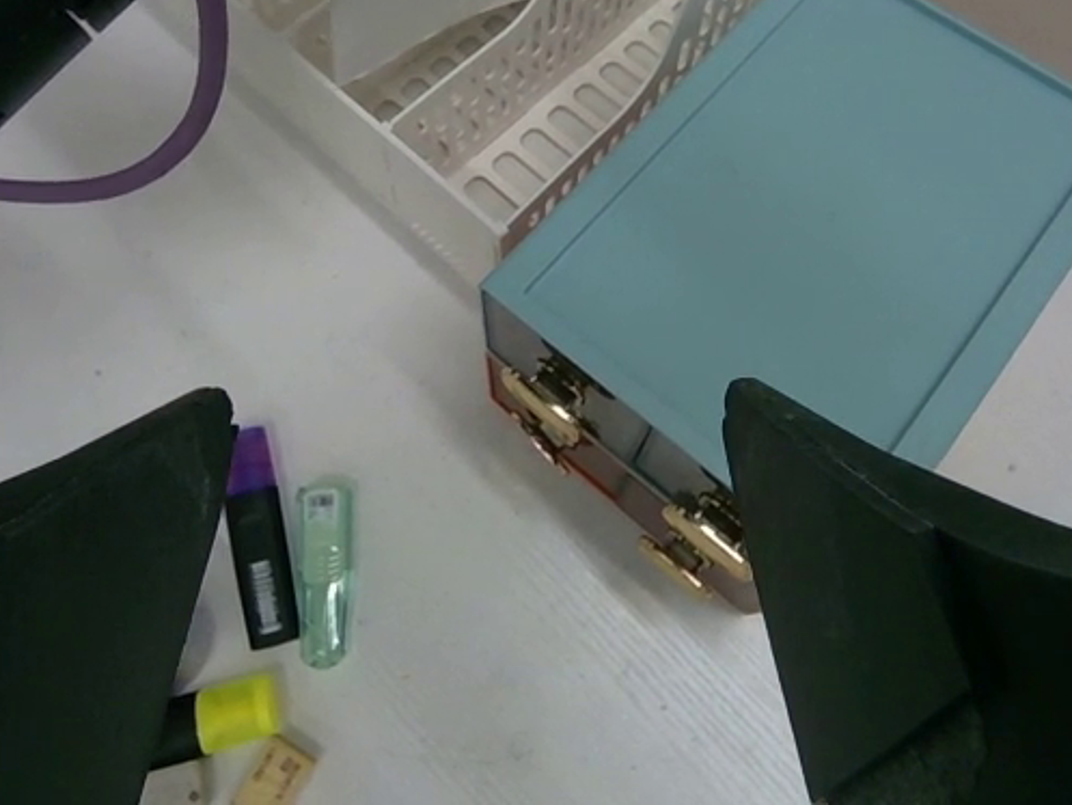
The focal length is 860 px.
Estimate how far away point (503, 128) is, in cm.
50.7
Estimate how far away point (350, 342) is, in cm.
46.3
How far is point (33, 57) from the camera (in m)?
0.267
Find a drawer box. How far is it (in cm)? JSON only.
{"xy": [855, 206], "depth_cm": 32.7}
